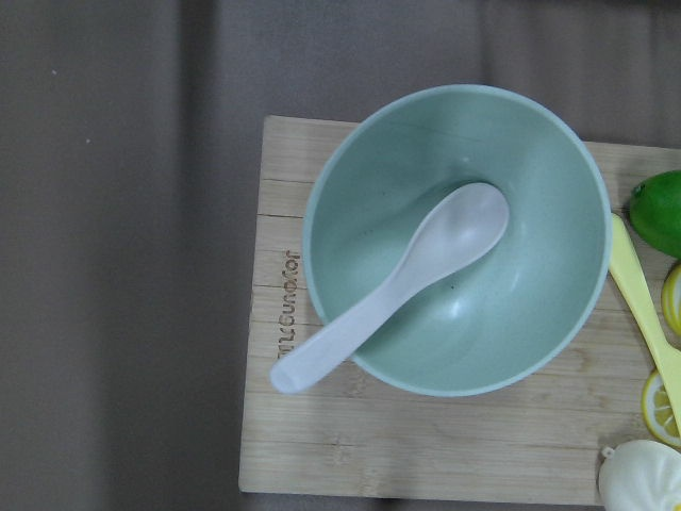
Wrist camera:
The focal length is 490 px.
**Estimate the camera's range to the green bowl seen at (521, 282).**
25.2 centimeters

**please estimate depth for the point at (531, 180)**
23.6 centimeters

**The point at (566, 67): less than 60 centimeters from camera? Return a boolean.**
true

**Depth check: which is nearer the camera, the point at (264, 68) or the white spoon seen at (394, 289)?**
the white spoon seen at (394, 289)

